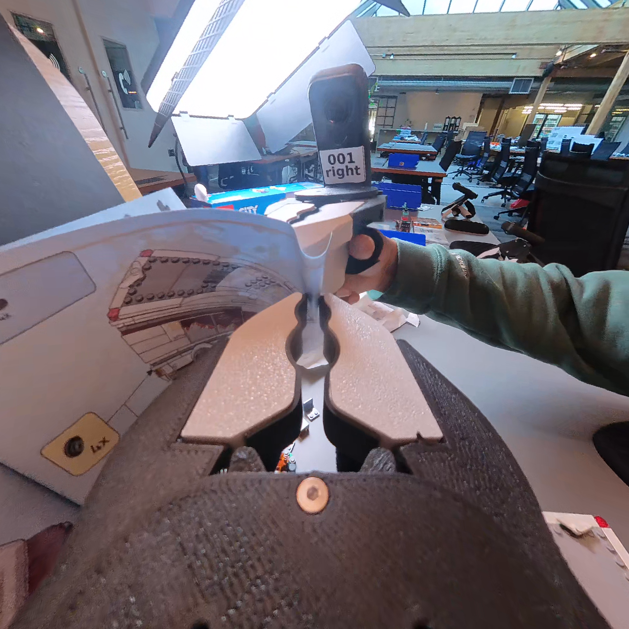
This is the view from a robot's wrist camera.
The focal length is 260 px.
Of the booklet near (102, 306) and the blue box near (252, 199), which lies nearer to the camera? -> The booklet
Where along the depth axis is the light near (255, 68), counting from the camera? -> 15.3 inches
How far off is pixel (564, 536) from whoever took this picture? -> 7.8 inches
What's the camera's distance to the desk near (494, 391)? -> 16.1 inches
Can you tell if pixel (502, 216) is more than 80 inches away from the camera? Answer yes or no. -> Yes
